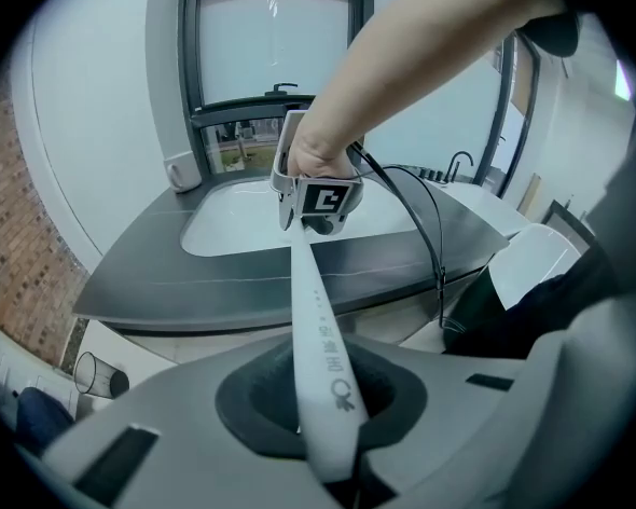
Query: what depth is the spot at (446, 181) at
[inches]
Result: I'd estimate 56 in.
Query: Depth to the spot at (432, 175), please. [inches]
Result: I'd estimate 54 in.
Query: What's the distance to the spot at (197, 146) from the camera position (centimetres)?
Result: The depth is 81 cm.
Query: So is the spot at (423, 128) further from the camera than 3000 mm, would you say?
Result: Nope
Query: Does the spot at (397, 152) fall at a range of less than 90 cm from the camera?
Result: Nope
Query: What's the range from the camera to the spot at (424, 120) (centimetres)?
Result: 101 cm.
